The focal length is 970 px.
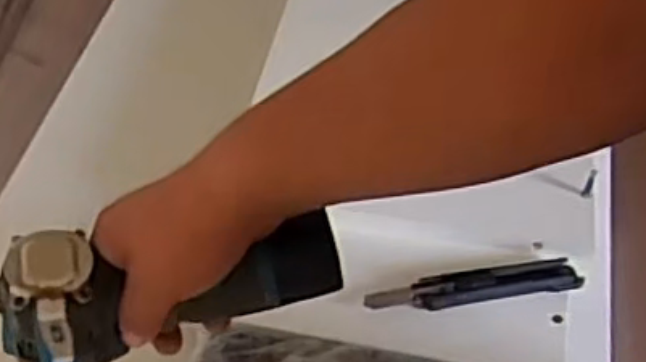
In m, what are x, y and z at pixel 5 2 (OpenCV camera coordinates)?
(-0.809, -0.455, 2.444)

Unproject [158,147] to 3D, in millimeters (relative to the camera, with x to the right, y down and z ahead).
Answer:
(-231, -47, 1350)

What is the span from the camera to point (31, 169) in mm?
1157

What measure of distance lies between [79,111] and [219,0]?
13.22 inches

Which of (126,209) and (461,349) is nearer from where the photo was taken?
(126,209)

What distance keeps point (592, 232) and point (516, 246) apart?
6.9 centimetres

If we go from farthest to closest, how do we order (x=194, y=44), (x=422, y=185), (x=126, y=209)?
(x=194, y=44), (x=126, y=209), (x=422, y=185)

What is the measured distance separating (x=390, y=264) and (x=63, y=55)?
177.9 cm

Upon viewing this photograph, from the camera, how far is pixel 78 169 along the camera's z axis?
1223 millimetres

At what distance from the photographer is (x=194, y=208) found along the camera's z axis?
516 mm

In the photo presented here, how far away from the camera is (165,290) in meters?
0.531

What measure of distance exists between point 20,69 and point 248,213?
6.469 ft

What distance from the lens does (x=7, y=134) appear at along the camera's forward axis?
222.6cm

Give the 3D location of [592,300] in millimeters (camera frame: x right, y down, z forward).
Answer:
(237, 105, 858)

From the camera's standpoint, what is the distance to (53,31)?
247.1 centimetres

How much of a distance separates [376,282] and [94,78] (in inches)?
24.69

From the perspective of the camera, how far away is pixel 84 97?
4.270 feet

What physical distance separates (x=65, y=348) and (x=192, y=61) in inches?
36.67

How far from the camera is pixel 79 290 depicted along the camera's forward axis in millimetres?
530

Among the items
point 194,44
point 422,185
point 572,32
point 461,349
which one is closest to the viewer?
point 572,32

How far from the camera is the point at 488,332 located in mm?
835

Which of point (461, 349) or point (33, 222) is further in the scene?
point (33, 222)

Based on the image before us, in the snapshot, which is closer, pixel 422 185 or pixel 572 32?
pixel 572 32
